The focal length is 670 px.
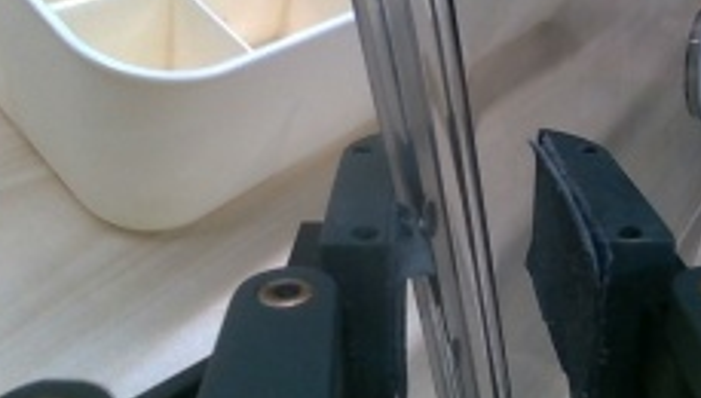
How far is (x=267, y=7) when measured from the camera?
268 millimetres

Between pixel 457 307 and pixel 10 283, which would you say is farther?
pixel 10 283

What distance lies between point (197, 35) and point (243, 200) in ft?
0.194

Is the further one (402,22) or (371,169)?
(371,169)

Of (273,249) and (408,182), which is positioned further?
(273,249)

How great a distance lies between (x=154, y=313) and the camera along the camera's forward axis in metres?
0.206

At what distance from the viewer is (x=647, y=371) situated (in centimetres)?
7.7

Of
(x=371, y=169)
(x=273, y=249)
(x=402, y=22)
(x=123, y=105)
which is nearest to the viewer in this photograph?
(x=402, y=22)

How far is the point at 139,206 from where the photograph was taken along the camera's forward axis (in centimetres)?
20.5

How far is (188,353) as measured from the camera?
0.660ft

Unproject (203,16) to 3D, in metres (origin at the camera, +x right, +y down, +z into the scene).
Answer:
(-0.048, -0.061, 0.221)

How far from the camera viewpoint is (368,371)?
0.080 m

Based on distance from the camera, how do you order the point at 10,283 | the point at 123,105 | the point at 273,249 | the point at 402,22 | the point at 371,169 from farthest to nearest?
the point at 273,249, the point at 10,283, the point at 123,105, the point at 371,169, the point at 402,22

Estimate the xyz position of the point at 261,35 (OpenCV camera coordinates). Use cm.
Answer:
(-3.7, -6.9, 27.9)

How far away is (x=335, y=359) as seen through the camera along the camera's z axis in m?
0.063

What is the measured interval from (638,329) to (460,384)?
0.083ft

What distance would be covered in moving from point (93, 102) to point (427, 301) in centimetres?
11.6

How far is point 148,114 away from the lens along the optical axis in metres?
0.170

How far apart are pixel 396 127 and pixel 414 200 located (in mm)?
10

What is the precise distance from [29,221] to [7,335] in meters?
0.037

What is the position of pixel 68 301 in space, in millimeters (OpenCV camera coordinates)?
(-81, 29, 202)

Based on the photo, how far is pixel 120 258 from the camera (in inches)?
8.40
